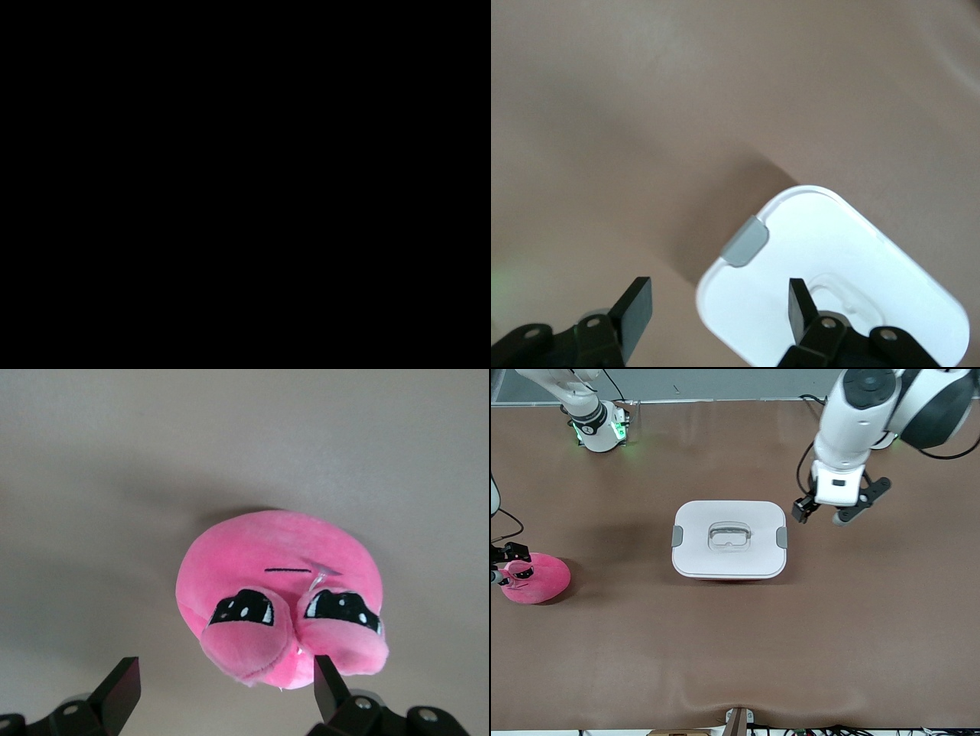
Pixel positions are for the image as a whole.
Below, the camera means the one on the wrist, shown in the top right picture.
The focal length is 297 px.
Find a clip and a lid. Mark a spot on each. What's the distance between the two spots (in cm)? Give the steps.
Clip: pixel (746, 240), depth ≈ 35.4 cm
Lid: pixel (858, 252), depth ≈ 36.7 cm
Gap across the image ≈ 14.0 cm
Depth gap = 36.7 - 35.4 = 1.3 cm
Straight-line distance = sqrt(gap across the image^2 + depth gap^2) = sqrt(14.0^2 + 1.3^2) = 14.1 cm
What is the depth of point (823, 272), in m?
0.371
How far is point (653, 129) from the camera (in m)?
0.495
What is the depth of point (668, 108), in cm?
49.0
